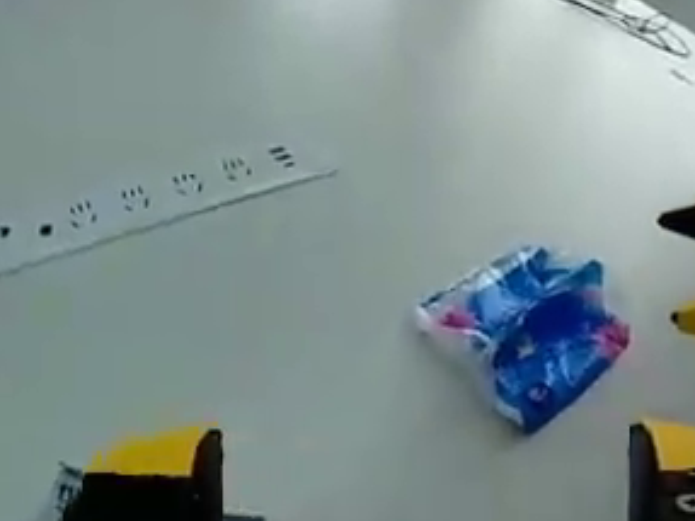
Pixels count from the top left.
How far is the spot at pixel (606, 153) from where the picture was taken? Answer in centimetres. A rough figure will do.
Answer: Roughly 53 cm
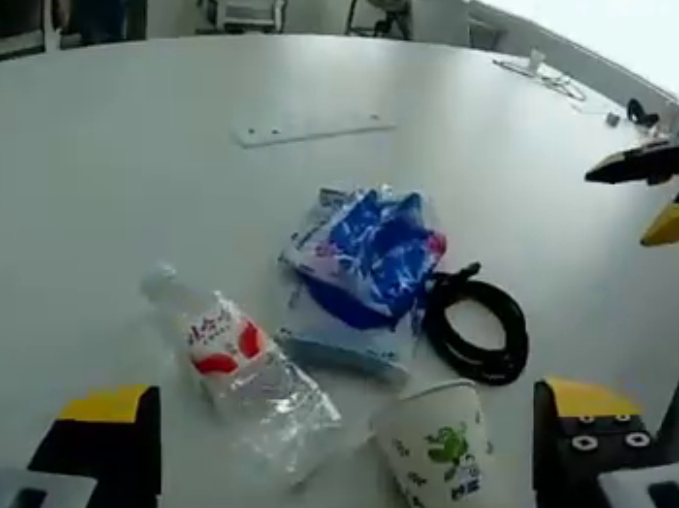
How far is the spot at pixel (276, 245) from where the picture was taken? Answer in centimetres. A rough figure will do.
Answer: Roughly 38 cm
